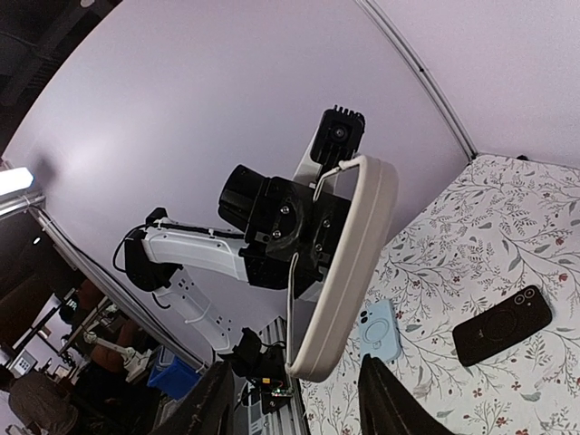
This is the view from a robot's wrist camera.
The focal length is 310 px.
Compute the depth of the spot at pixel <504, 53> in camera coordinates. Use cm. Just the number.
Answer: 43.2
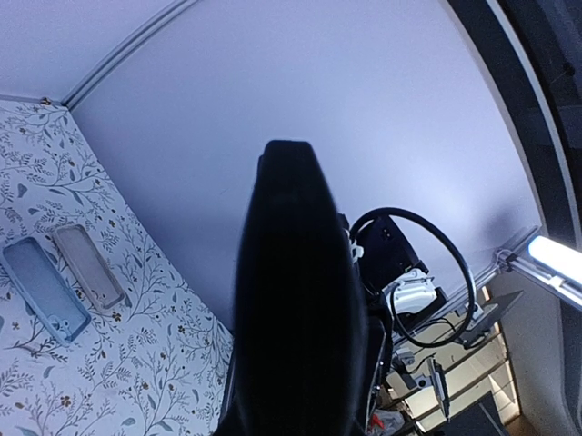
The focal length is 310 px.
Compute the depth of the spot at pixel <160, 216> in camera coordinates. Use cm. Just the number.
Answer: 69.5
